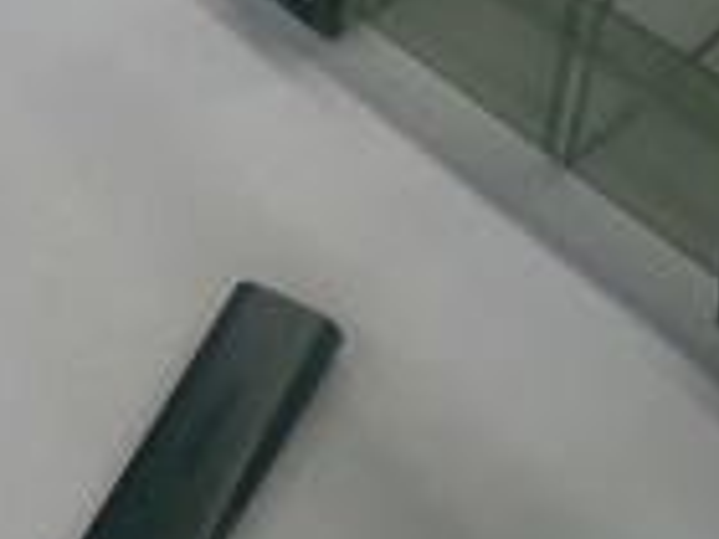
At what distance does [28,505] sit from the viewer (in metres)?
0.161

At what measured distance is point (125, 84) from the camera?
20.2 centimetres

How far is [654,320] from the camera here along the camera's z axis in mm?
177

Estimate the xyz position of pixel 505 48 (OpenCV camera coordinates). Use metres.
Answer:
(0.023, -0.035, 0.178)

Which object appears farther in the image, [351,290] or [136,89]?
[136,89]

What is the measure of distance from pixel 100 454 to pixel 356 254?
5.2 centimetres

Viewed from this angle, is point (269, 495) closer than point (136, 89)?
Yes

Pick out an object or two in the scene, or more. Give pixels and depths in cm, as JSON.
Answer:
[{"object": "USB stick", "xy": [187, 485], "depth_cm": 15.5}]

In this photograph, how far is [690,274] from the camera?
181 millimetres

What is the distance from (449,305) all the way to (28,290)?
68 millimetres

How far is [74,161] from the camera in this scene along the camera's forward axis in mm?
193

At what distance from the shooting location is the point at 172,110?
198 millimetres

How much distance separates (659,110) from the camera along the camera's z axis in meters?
0.159

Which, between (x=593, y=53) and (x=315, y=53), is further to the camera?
(x=315, y=53)

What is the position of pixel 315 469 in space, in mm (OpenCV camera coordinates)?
(-7, 28, 164)

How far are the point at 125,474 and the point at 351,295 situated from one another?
4.6cm

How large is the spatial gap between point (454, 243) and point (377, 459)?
3.9cm

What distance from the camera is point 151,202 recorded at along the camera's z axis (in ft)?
0.618
